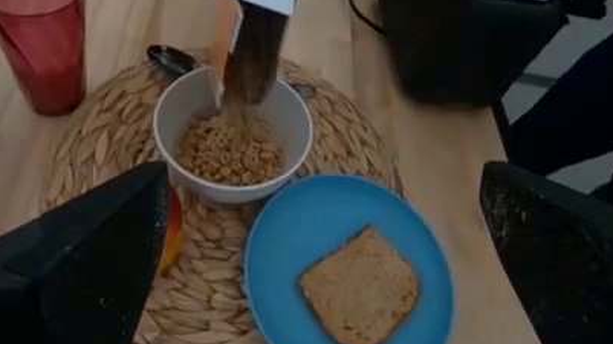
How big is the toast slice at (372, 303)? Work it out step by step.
Physical size ≈ 8.6 cm
Edge pixels: (335, 252), (393, 331)
Size in pixels = √((393 − 335)² + (331 − 252)²) = 98 px
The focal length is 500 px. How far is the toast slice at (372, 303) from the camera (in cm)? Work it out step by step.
Distance from the camera = focal length × physical size ÷ size in pixels = 500 × 8.6 ÷ 98 = 43.9 cm
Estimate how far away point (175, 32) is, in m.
0.648
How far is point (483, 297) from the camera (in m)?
0.513
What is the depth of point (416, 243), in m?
0.494
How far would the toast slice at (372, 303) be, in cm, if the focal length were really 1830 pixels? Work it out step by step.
Distance from the camera = focal length × physical size ÷ size in pixels = 1830 × 8.6 ÷ 98 = 160.6 cm
